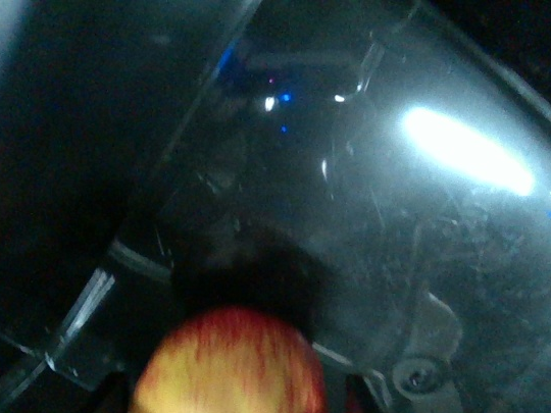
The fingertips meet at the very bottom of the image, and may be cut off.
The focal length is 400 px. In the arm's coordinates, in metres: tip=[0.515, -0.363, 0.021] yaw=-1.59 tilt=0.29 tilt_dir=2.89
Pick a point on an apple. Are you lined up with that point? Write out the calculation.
Apple: at (230, 412)
Going straight down, the gripper lands at: (243, 360)
Error right in the picture: about 0.005 m (measured parallel to the ground, though from here the point appears left of the landing spot)
Error up in the picture: about 0.034 m (measured parallel to the ground, though from here the point appears below the landing spot)
Picture right, in the arm's axes = (cos(yaw), sin(yaw)) = (cos(-1.59), sin(-1.59)) = (-0.019, -1.000)
Picture up, in the arm's axes = (-sin(yaw), cos(yaw)) = (1.000, -0.019)
Move = error right * picture right + error up * picture up = 0.005 * (-0.019, -1.000) + 0.034 * (1.000, -0.019) = (0.034, -0.006) m
Target = tip + move = (0.515, -0.363) + (0.034, -0.006) = (0.549, -0.369) m
Distance to move = sqrt(0.034^2 + (-0.006)^2) = 0.035 m
Lined up (within 0.02 m)? 0.035 >= 0.02, so no
